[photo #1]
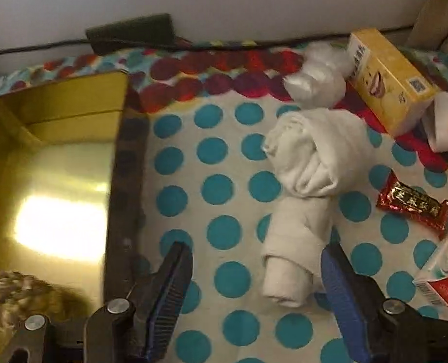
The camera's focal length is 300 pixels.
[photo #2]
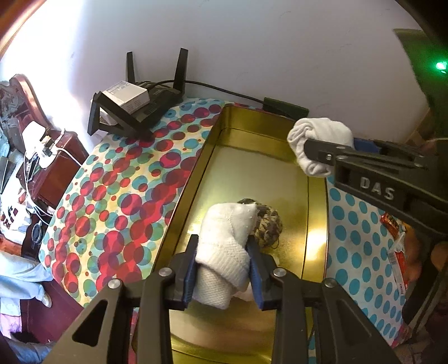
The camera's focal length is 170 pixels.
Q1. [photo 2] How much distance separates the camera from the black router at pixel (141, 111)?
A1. 26.1 cm

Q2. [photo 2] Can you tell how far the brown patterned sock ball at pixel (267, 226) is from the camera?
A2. 15.1 cm

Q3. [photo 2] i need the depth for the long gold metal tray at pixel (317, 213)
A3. 18.2 cm

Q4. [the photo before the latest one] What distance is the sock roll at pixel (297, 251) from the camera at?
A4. 15.5 cm

